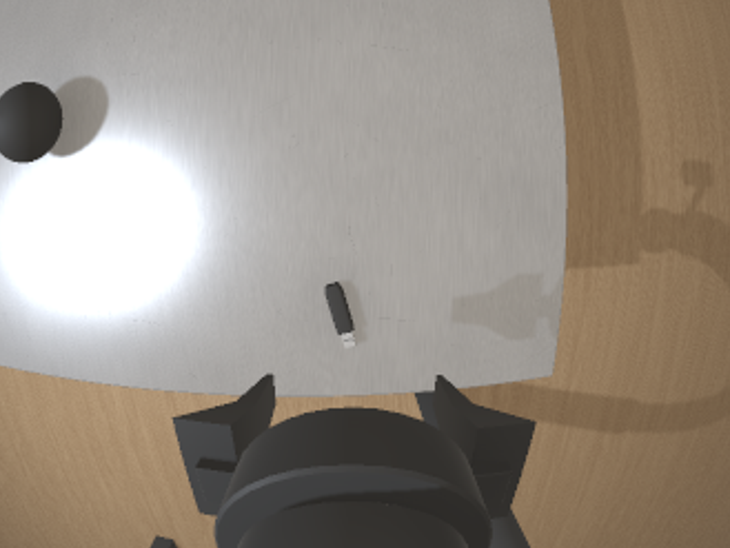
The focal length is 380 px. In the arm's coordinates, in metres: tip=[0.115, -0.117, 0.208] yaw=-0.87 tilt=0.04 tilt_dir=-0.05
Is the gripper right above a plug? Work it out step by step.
Plug: pixel (340, 313)
Where the gripper would land: (351, 315)
Gap right in the image ≈ -0.008 m
Gap up in the image ≈ 0.004 m
Image right, in the arm's axes = (cos(yaw), sin(yaw)) = (cos(-0.87), sin(-0.87)) = (0.645, -0.764)
Image up, in the arm's axes = (-sin(yaw), cos(yaw)) = (0.764, 0.645)
Move = gap right × image right + gap up × image up = -0.008 × (0.645, -0.764) + 0.004 × (0.764, 0.645) = (-0.002, 0.009) m
Goal = tip + move = (0.115, -0.117) + (-0.002, 0.009) = (0.113, -0.108) m
Length of the move = √((-0.002)² + 0.009²) = 0.009 m
Lined up (within 0.02 m)? 0.009 < 0.02, so yes
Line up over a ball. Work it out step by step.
Ball: pixel (25, 123)
Where the gripper would land: (351, 315)
Gap right in the image ≈ -0.243 m
Gap up in the image ≈ 0.148 m
Image right, in the arm's axes = (cos(yaw), sin(yaw)) = (cos(-0.87), sin(-0.87)) = (0.645, -0.764)
Image up, in the arm's axes = (-sin(yaw), cos(yaw)) = (0.764, 0.645)
Move = gap right × image right + gap up × image up = -0.243 × (0.645, -0.764) + 0.148 × (0.764, 0.645) = (-0.044, 0.281) m
Goal = tip + move = (0.115, -0.117) + (-0.044, 0.281) = (0.071, 0.164) m
Length of the move = √((-0.044)² + 0.281²) = 0.284 m
Already lined up (within 0.02 m)? 0.284 ≥ 0.02, so no
